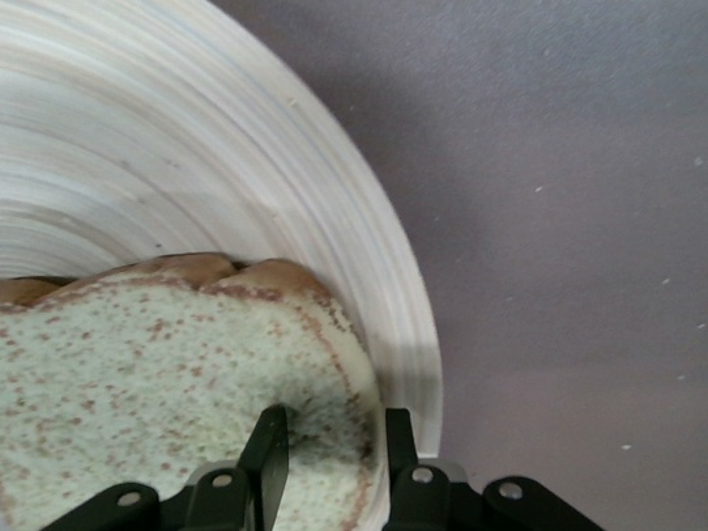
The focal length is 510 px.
Please report the distance between the lens and point column 483, row 500.

0.111 meters.

What is the distance between the camera and point column 274, row 67?

0.134 meters.

How far is point column 483, row 500 located from point column 359, row 525?

0.079 meters.

Which is the far one, point column 54, row 284 or point column 585, row 393?

Point column 585, row 393.

Would point column 46, row 374 be farther from the viewpoint than point column 675, row 251?

No.

Report the depth value at point column 359, row 525.

0.176 meters.

Determine the distance from point column 274, row 67 to point column 46, row 374.

0.116 meters.

How far is point column 585, row 393 to point column 54, row 284?

0.212 meters.

